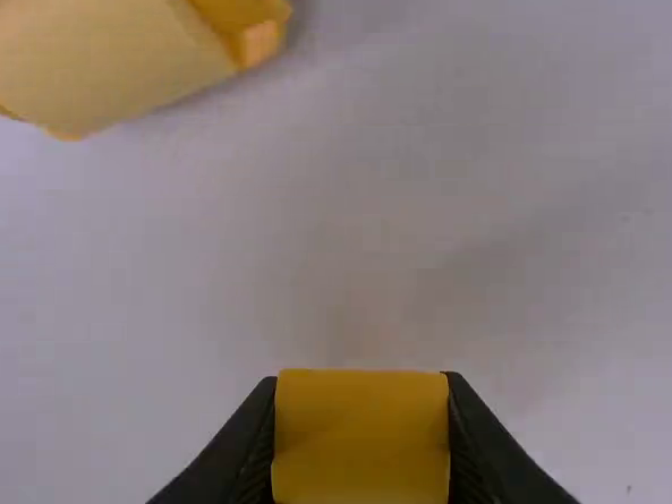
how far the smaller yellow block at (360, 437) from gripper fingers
0.7 inches
